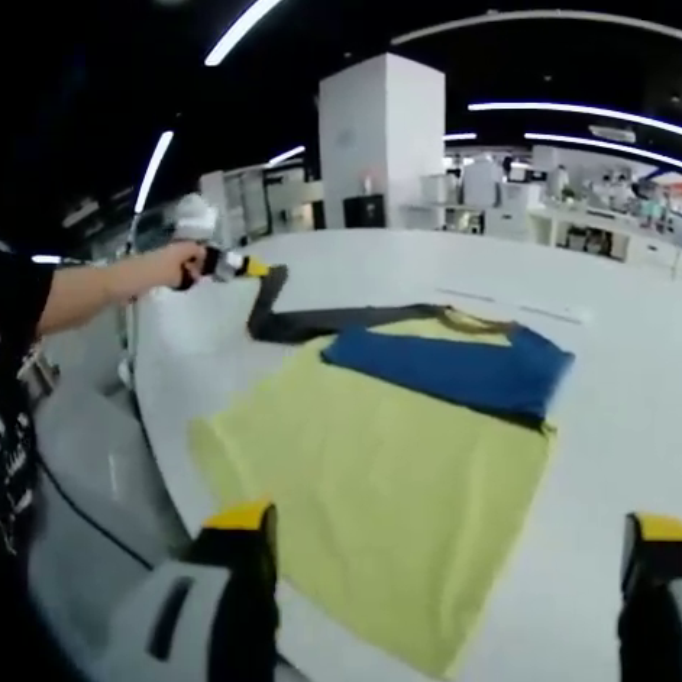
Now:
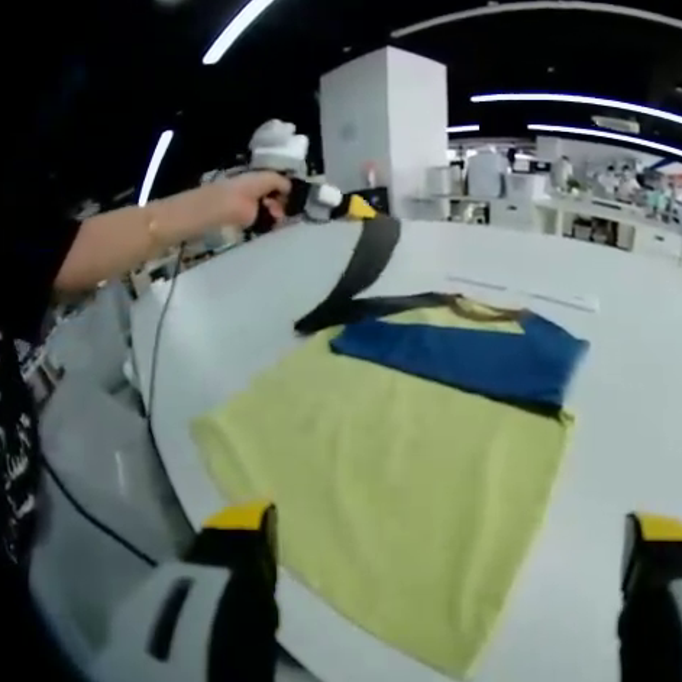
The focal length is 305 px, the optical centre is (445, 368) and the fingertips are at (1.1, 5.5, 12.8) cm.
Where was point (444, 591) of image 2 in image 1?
[425, 594]
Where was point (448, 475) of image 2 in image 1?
[431, 484]
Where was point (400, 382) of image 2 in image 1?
[387, 393]
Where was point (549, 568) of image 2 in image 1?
[531, 573]
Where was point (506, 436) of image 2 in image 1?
[488, 447]
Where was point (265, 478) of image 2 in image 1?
[256, 483]
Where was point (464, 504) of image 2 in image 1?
[445, 512]
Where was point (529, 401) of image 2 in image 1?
[513, 413]
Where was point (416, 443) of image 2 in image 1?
[401, 453]
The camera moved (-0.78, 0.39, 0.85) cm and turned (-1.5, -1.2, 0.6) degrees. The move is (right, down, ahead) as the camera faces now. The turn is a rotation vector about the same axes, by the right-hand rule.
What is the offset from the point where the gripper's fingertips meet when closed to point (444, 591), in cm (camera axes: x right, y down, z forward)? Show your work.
Match in image 1: (425, 594)
Lens distortion: too large to triangulate
Depth by eye ≈ 15.4 cm
Right of the camera ≈ -0.1 cm
Down from the camera ≈ 14.0 cm
Offset = (right, down, depth) - fingertips = (-0.1, 14.0, 15.4) - (1.1, 5.5, 12.8) = (-1.2, 8.5, 2.6) cm
If I closed now, would that point be between the fingertips? no
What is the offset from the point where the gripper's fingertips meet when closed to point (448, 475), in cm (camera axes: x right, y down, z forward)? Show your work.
Match in image 1: (431, 484)
Lens distortion: small
Corrected for the turn = (431, 484) rotated by (1.5, 1.2, -0.6) degrees = (439, 475)
Parallax in x = 439 - 448 = -9 px, too small to triangulate
Depth by eye ≈ 22.2 cm
Right of the camera ≈ 0.2 cm
Down from the camera ≈ 8.2 cm
Offset = (right, down, depth) - fingertips = (0.2, 8.2, 22.2) - (1.1, 5.5, 12.8) = (-0.9, 2.7, 9.4) cm
If I closed now, would that point be between the fingertips? no
